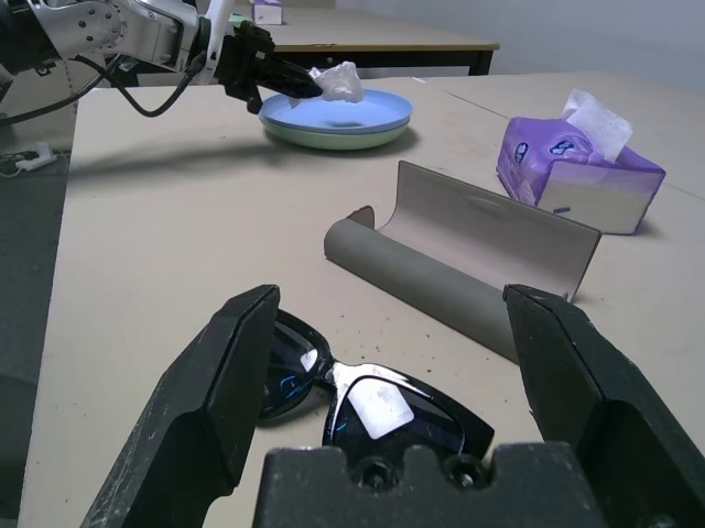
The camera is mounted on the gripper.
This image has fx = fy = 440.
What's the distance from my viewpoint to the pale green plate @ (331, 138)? 0.47 meters
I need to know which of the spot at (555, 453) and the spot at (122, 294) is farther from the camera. the spot at (122, 294)
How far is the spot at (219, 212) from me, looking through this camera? 0.35 meters
